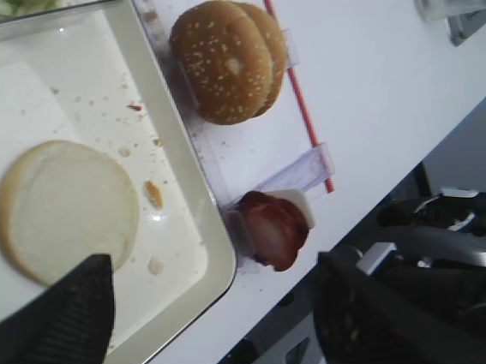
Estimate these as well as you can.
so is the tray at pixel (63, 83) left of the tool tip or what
yes

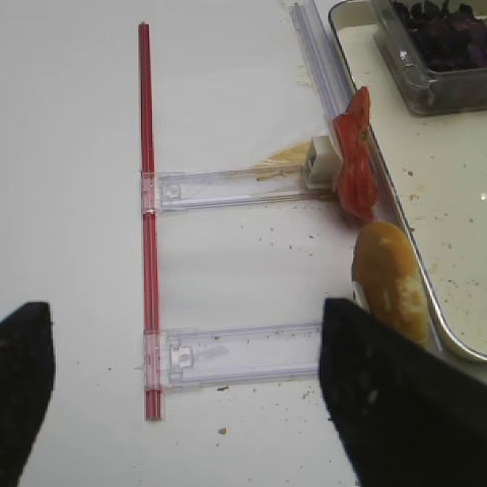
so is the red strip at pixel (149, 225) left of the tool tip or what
yes

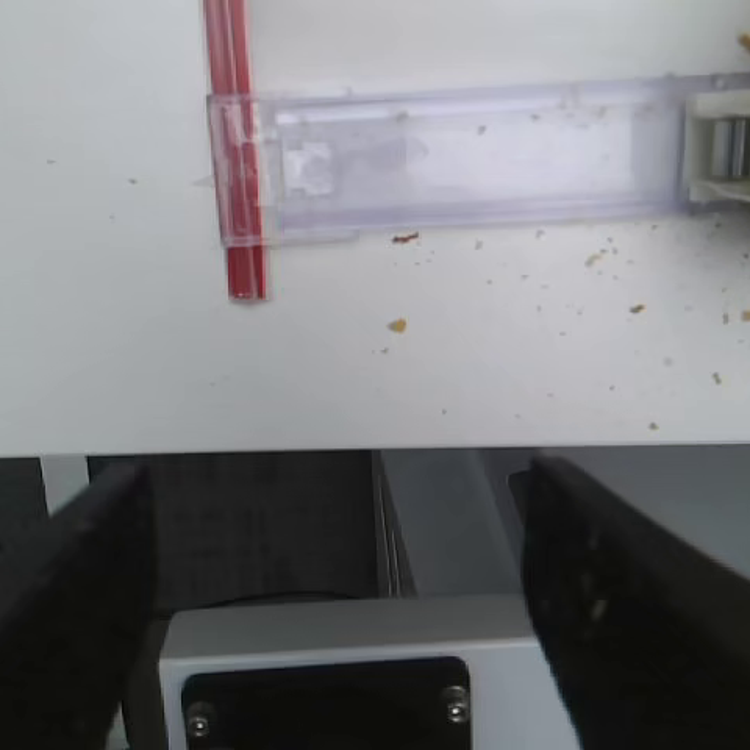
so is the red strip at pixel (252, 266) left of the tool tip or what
yes

